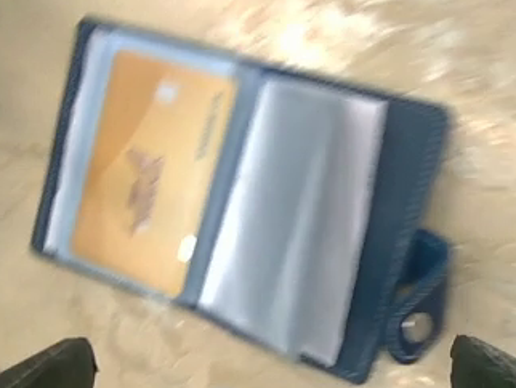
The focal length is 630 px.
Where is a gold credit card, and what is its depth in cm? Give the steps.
Location: (167, 111)
Endpoints: (121, 274), (177, 65)
Size in the image = sqrt((177 - 121)^2 + (274 - 65)^2) = 216 px
Physical size: about 8.4 cm
Distance = focal length * physical size / size in the image = 630 * 8.4 / 216 = 24.5 cm
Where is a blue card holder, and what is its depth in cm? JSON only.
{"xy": [398, 300], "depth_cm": 22.0}
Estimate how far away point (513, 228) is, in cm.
22.3
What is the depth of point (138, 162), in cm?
24.5
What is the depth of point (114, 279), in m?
0.258
